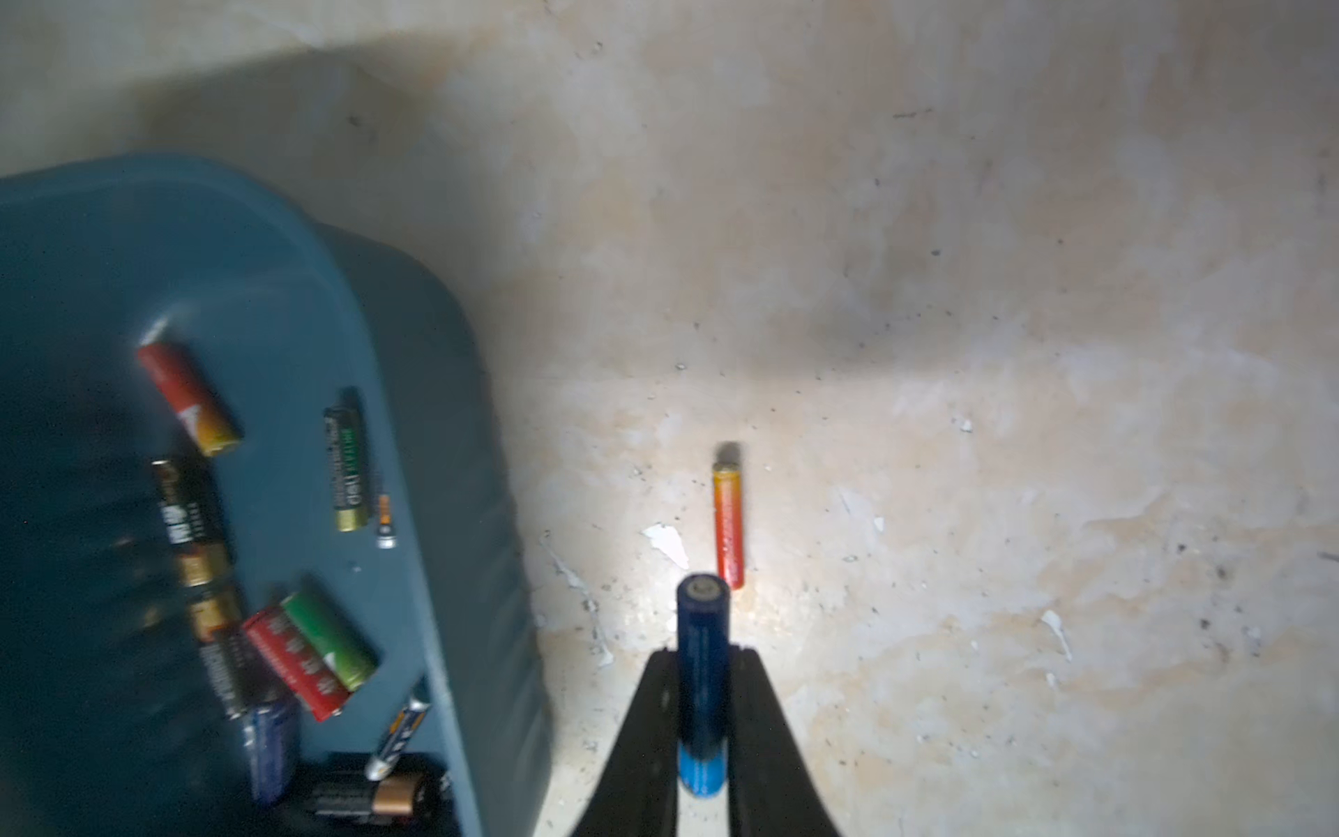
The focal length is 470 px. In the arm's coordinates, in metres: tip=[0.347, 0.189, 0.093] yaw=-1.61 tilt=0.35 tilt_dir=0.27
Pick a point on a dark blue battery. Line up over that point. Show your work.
Dark blue battery: pixel (701, 631)
Going straight down, the gripper lands at: (684, 679)
Gap right in the picture ≈ 0.004 m
Gap up in the picture ≈ 0.018 m
Picture right, in the arm's axes = (cos(yaw), sin(yaw)) = (cos(-1.61), sin(-1.61)) = (-0.039, -0.999)
Picture up, in the arm's axes = (-sin(yaw), cos(yaw)) = (0.999, -0.039)
Move = gap right * picture right + gap up * picture up = 0.004 * (-0.039, -0.999) + 0.018 * (0.999, -0.039) = (0.018, -0.005) m
New position = tip + move = (0.347, 0.189) + (0.018, -0.005) = (0.365, 0.184) m
Length of the move = sqrt(0.018^2 + (-0.005)^2) = 0.019 m
Lined up to begin with (within 0.02 m)? 0.019 < 0.02, so yes
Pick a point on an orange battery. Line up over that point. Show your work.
Orange battery: pixel (729, 524)
Going straight down, the gripper lands at: (684, 679)
Gap right in the picture ≈ 0.008 m
Gap up in the picture ≈ 0.005 m
Picture right, in the arm's axes = (cos(yaw), sin(yaw)) = (cos(-1.61), sin(-1.61)) = (-0.039, -0.999)
Picture up, in the arm's axes = (-sin(yaw), cos(yaw)) = (0.999, -0.039)
Move = gap right * picture right + gap up * picture up = 0.008 * (-0.039, -0.999) + 0.005 * (0.999, -0.039) = (0.005, -0.008) m
New position = tip + move = (0.347, 0.189) + (0.005, -0.008) = (0.352, 0.181) m
Length of the move = sqrt(0.005^2 + (-0.008)^2) = 0.009 m
Lined up to begin with (within 0.02 m)? 0.009 < 0.02, so yes
